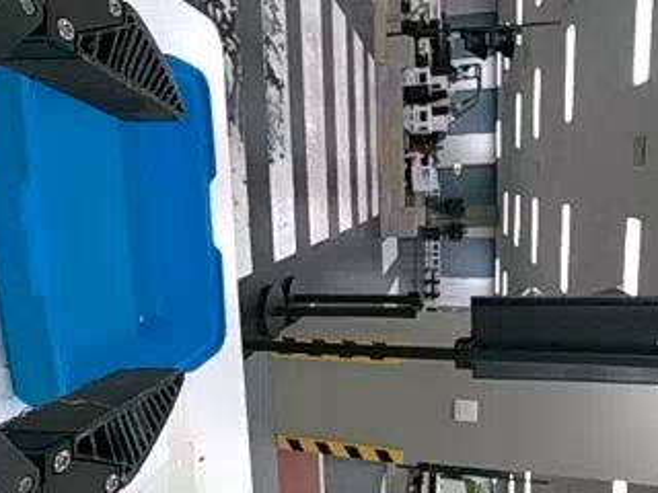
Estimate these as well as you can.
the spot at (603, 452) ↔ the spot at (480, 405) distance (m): 0.7
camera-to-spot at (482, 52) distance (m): 6.2
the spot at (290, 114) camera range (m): 3.1
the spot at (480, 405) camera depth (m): 2.4
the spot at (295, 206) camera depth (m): 3.2
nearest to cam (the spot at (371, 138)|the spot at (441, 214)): spot at (371, 138)
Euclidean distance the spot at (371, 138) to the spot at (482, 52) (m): 2.1
